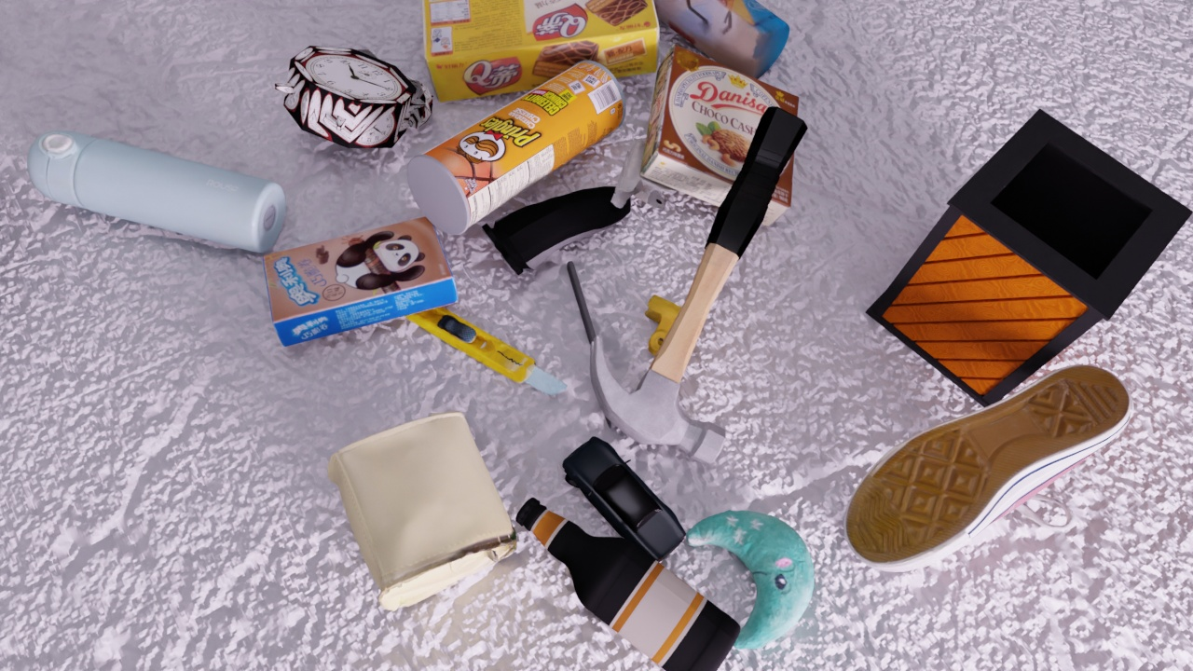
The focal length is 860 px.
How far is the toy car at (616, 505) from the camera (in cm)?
67.9
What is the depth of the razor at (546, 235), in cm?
78.4
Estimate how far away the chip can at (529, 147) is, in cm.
78.7
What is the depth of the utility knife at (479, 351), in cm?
74.5
